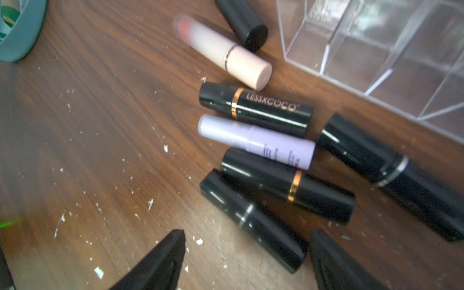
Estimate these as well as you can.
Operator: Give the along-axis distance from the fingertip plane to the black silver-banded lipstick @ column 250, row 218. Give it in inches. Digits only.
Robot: 0.4
